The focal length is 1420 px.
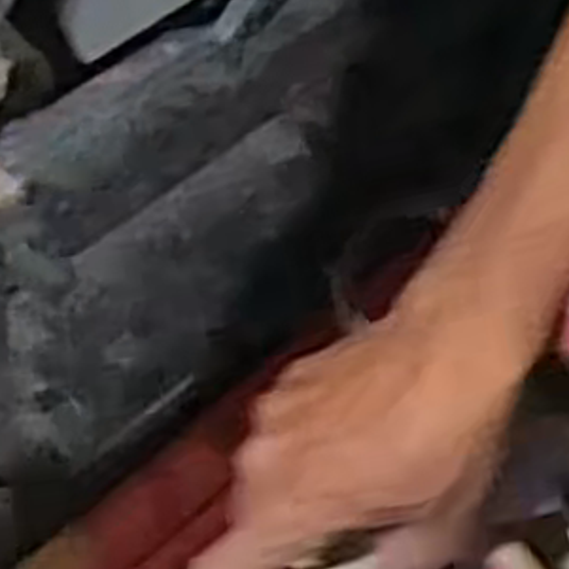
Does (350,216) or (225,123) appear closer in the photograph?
(225,123)

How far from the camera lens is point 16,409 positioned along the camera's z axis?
0.513 meters

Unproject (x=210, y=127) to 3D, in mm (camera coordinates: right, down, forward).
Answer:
(-25, -52, 471)

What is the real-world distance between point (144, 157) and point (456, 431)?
13.8 cm

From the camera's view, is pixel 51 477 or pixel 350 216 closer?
pixel 51 477

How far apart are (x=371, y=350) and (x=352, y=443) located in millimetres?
33

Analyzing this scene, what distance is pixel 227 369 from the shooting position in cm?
60.3

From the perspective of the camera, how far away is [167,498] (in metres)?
0.607

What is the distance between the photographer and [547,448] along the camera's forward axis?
0.617 m

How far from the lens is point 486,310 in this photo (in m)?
0.465

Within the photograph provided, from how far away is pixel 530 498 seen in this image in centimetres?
61.3

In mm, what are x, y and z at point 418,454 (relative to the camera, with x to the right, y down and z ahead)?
(45, 57, 484)

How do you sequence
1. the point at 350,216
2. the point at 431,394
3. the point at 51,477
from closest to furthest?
1. the point at 431,394
2. the point at 51,477
3. the point at 350,216

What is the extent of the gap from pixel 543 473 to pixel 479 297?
174 millimetres

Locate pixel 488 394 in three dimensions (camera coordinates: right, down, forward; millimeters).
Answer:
(66, 36, 472)

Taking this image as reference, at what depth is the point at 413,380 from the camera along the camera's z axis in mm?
480

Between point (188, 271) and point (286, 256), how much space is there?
69 millimetres

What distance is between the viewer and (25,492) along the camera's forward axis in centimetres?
54.4

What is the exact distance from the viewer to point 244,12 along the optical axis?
429mm

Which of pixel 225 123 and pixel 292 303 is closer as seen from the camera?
pixel 225 123

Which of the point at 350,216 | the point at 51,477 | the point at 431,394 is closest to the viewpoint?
the point at 431,394

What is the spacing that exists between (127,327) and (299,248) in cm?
10.2

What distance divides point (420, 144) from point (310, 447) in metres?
0.169
